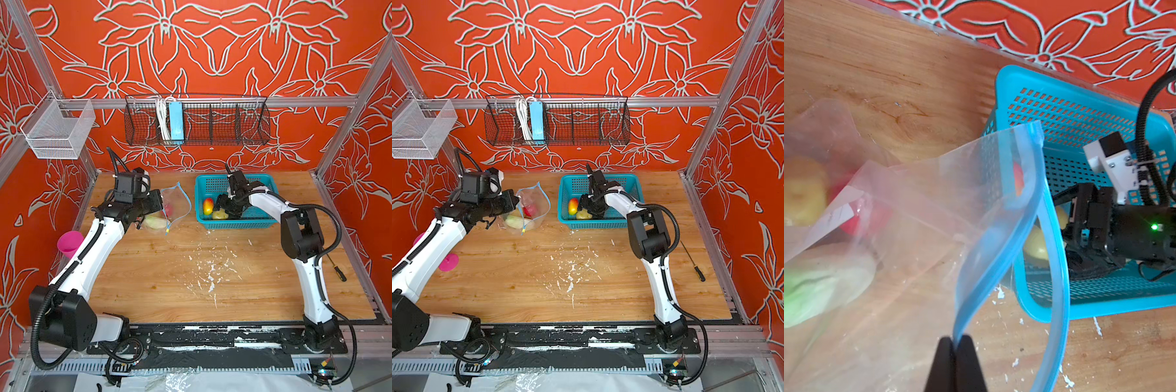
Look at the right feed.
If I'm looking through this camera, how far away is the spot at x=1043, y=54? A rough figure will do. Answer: about 22 in
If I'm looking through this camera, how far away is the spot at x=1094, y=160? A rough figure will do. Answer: about 15 in
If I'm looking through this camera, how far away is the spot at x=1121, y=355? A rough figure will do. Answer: about 18 in
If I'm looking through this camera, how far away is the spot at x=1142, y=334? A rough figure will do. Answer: about 20 in
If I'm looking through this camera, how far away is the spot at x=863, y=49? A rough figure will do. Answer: about 14 in
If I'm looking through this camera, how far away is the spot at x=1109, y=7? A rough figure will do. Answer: about 19 in
